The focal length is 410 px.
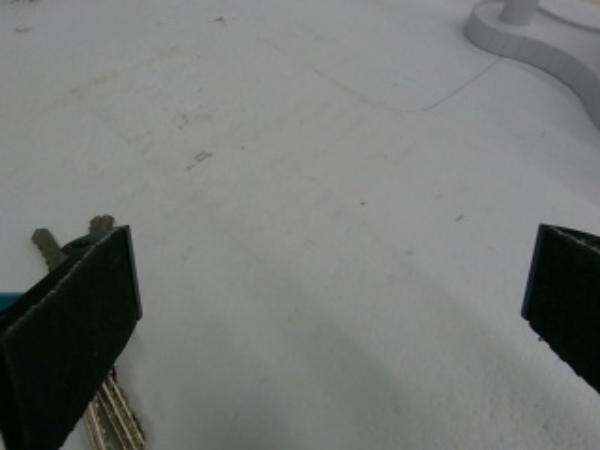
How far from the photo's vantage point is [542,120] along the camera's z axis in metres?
0.238

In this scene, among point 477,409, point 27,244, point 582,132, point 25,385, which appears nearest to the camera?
point 25,385

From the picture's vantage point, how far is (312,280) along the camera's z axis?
165 millimetres

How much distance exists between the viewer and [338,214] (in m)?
0.187

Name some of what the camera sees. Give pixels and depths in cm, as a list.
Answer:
- keys (115, 413): 12.7 cm

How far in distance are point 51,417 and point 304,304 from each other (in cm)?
10.6

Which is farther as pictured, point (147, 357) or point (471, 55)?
point (471, 55)

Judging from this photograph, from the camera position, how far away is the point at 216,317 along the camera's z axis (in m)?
0.153

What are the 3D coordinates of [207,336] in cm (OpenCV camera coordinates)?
(-3.4, 4.1, 14.8)

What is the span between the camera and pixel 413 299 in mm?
163

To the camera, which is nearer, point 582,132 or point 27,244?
point 27,244

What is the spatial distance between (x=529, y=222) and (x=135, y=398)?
181mm

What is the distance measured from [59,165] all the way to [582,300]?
215mm

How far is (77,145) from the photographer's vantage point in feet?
0.678

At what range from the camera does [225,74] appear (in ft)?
0.828

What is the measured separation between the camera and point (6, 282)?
15.7 centimetres

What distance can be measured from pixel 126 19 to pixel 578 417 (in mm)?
342

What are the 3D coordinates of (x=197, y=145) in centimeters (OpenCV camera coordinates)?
(-5.4, -4.2, 21.1)
